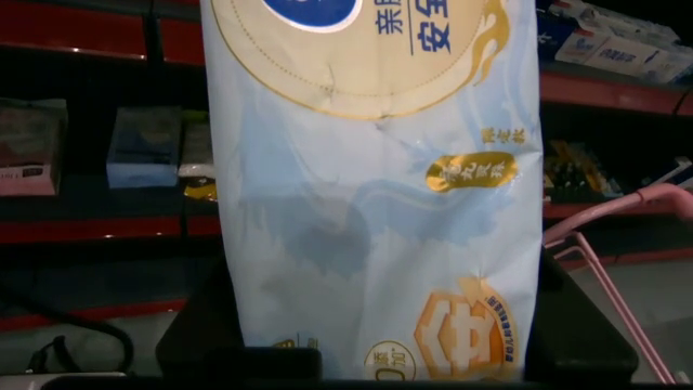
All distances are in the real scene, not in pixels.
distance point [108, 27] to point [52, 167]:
43.5 cm
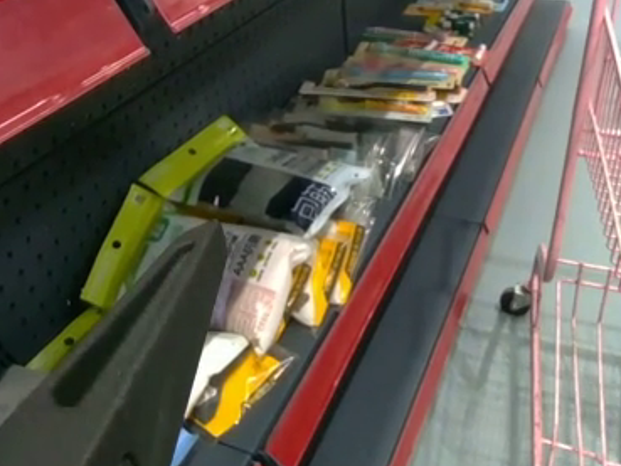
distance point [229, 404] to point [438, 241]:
79.6 cm
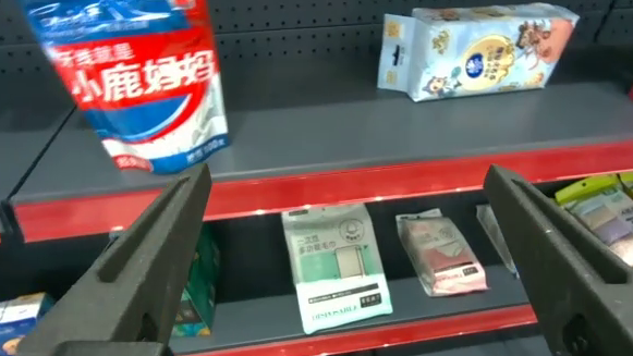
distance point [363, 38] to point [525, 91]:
26.6 cm
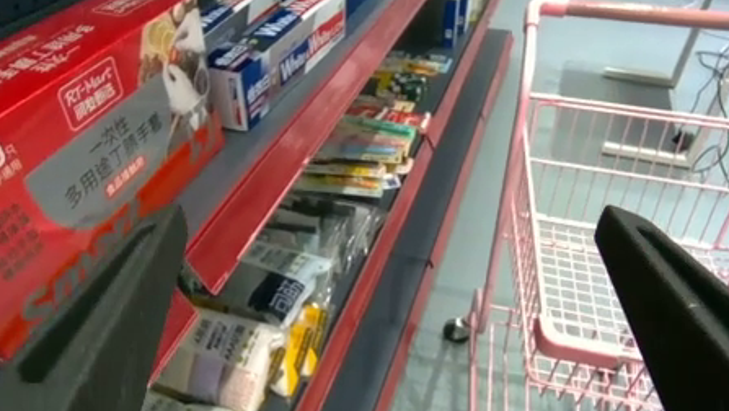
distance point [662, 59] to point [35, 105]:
298.5 cm
